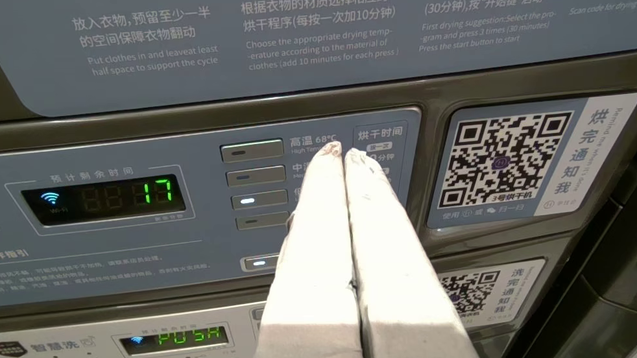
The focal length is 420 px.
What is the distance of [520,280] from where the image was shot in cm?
37.5

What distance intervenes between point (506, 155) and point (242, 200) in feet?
0.547

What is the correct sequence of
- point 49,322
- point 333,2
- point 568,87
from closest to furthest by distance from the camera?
1. point 333,2
2. point 568,87
3. point 49,322

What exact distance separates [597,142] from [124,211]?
29.8 cm

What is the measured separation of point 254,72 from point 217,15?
3.1 centimetres

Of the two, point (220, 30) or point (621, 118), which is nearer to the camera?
point (220, 30)

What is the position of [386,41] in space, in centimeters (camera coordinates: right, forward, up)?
(3.2, 20.4, 6.6)

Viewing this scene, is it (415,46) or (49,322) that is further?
(49,322)

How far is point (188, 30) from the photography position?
18.5cm

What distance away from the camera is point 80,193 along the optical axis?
23.0cm

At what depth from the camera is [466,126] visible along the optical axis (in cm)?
24.7

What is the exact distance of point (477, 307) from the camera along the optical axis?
391 millimetres

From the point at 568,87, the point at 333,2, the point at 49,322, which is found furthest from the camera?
the point at 49,322

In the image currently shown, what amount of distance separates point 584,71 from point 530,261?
17.8cm

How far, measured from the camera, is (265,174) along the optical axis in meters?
0.243

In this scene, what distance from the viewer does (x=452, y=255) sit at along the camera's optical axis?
0.331m

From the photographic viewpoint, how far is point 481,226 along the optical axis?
312 millimetres

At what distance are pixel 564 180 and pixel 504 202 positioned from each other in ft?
0.139

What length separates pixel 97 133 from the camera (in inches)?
8.19

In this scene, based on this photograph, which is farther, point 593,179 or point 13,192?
point 593,179

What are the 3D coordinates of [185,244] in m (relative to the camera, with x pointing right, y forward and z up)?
(-0.086, 0.270, -0.043)

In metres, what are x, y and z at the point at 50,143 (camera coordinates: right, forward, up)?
(-0.135, 0.207, 0.018)

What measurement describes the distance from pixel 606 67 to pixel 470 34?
0.091 m
